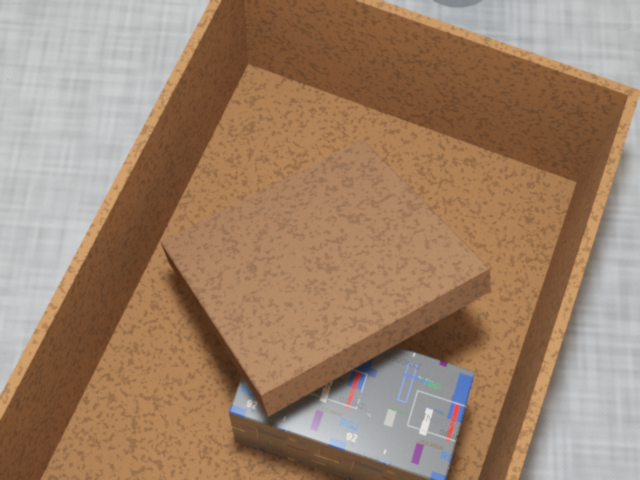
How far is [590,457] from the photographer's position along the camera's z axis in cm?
64.5

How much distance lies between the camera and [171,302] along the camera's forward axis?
2.205 feet

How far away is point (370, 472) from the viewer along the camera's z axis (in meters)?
0.589

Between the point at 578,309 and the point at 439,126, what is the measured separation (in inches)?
6.20

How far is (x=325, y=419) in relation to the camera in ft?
1.852

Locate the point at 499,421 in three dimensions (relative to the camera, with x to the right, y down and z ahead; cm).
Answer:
(11.1, 11.2, 63.7)

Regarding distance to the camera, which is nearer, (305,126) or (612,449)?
(612,449)

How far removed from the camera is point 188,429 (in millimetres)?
640

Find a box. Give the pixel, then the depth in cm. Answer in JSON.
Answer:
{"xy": [323, 273], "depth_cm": 57.1}

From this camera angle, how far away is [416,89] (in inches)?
27.14

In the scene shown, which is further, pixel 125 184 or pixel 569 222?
pixel 569 222

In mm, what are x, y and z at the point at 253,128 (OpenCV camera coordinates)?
(-47, -78, 724)

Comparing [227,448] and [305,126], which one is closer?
[227,448]

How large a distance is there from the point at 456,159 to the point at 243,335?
0.242 metres

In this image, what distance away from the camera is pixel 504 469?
21.04 inches

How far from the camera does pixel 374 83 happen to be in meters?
0.703

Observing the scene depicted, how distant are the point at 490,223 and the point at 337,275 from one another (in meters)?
0.173

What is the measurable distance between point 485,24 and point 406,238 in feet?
0.847
